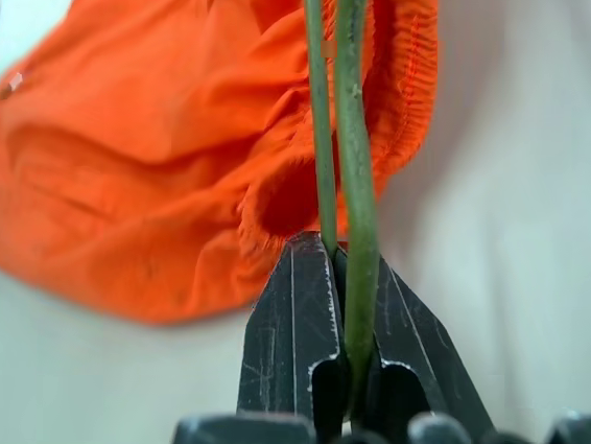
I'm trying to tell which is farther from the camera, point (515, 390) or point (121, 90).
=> Point (121, 90)
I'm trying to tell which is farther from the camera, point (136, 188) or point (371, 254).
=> Point (136, 188)
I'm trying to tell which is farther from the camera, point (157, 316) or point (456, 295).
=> Point (157, 316)
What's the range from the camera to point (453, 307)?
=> 13.2 centimeters
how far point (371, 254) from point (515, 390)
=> 8.5 centimeters
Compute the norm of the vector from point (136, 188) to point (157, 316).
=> 7.6 centimeters
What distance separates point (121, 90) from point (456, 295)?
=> 22.8 centimeters
